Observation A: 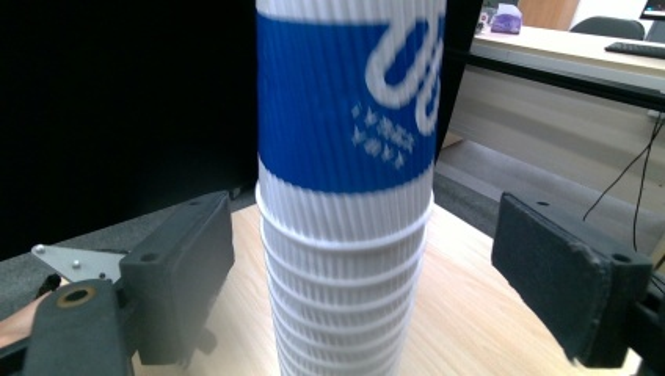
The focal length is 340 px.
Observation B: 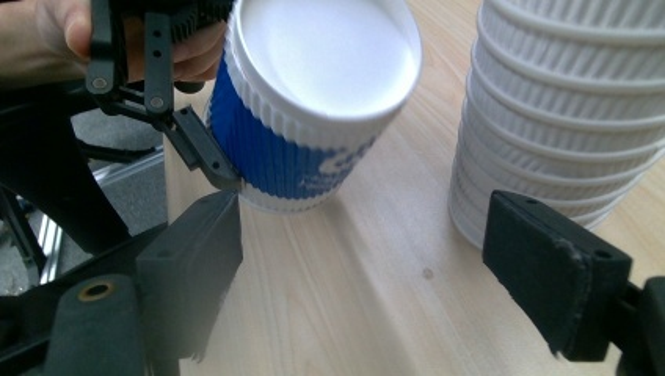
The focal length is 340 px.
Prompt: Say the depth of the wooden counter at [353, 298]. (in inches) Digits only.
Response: 7.7

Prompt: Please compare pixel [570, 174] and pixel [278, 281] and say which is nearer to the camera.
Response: pixel [570, 174]

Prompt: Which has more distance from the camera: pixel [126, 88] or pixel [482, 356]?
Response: pixel [482, 356]

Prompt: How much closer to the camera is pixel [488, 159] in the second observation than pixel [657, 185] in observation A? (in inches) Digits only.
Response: 42.9

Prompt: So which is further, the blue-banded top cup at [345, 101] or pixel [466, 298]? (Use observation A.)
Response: pixel [466, 298]

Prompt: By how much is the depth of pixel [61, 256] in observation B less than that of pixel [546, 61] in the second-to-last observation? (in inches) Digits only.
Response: 11.6

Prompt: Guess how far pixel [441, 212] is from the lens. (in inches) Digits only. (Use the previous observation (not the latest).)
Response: 24.2

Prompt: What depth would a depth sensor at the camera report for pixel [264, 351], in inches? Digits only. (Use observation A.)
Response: 15.5

